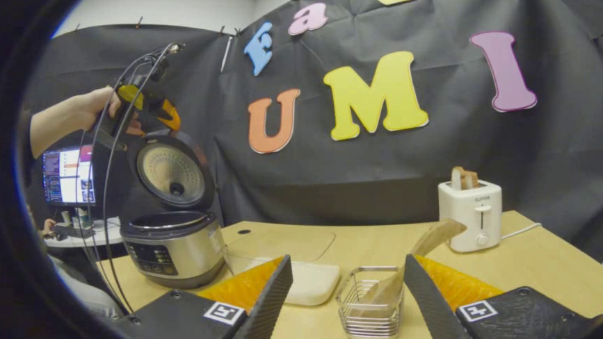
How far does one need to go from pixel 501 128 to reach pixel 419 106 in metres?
0.273

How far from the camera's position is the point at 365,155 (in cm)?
74.4

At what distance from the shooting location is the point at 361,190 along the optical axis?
761mm

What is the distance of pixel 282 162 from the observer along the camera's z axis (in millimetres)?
973

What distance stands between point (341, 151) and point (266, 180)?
0.394 metres

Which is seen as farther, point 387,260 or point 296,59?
point 296,59

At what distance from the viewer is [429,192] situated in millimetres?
624

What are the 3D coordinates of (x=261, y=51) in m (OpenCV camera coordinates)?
(-0.257, -0.753, 1.133)

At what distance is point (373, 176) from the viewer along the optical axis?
0.727m

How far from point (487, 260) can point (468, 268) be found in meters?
0.055

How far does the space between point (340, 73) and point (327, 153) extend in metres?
0.353

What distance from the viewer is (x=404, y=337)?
0.197 meters

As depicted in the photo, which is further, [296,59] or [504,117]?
[296,59]

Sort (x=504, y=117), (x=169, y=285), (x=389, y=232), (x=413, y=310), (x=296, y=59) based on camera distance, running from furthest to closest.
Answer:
1. (x=296, y=59)
2. (x=389, y=232)
3. (x=504, y=117)
4. (x=169, y=285)
5. (x=413, y=310)

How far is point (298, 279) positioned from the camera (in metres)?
0.372

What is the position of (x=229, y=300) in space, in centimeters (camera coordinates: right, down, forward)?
(-3.8, 6.9, 8.8)

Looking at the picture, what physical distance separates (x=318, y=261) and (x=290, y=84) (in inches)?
32.97

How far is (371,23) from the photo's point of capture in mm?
711

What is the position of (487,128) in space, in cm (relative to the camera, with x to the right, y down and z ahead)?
(52.2, -14.1, 48.4)

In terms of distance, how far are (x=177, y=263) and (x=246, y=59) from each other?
126.0 cm

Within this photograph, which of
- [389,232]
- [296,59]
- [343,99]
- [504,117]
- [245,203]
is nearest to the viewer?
[504,117]

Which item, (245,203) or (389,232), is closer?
(389,232)

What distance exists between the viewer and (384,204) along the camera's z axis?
0.721m
